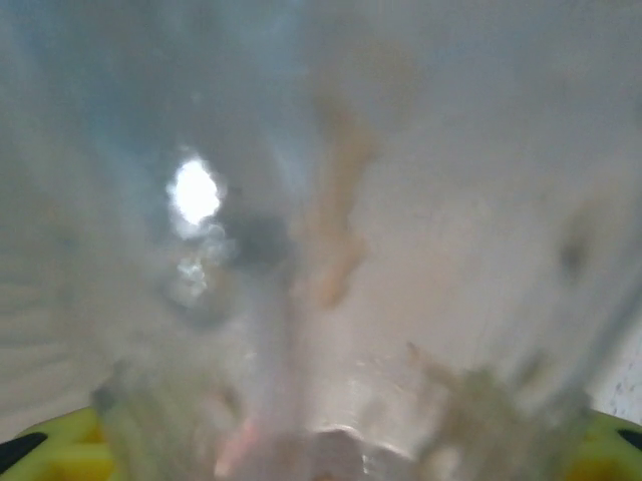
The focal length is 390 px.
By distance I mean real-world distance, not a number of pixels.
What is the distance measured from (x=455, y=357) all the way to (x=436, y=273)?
0.06m

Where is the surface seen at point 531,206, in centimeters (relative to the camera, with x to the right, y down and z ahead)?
(13.4, -2.4, 25.1)

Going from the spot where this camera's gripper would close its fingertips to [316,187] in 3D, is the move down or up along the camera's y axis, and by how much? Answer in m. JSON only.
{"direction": "up", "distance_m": 0.074}

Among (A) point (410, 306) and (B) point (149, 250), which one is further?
(B) point (149, 250)

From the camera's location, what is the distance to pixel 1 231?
0.32m

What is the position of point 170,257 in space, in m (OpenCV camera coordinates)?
(-0.110, 0.009, 0.284)

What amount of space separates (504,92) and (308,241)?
165 millimetres

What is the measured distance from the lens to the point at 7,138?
1.058 feet

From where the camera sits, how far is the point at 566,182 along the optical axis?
250mm

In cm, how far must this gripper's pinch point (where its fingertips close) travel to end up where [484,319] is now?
18.5

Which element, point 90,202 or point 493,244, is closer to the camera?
point 493,244

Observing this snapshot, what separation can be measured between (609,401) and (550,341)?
4.9 centimetres

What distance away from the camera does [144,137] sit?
11.89 inches

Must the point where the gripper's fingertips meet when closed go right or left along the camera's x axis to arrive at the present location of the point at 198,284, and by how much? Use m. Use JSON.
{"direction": "left", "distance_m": 0.090}

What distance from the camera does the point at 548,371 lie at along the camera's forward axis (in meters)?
0.24

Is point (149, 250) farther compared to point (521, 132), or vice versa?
point (149, 250)

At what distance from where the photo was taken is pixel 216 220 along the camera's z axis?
0.28 metres

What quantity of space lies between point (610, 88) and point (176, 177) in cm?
30.1

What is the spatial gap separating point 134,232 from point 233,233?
7.8 centimetres

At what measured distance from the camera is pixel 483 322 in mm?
247

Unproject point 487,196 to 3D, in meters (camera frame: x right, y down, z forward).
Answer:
(0.107, -0.031, 0.255)

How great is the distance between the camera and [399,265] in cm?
25.8

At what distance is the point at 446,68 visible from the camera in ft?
0.89

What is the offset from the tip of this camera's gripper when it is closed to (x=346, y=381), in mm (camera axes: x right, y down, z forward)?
(15, 56, 167)

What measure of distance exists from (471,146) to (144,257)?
24.4 centimetres
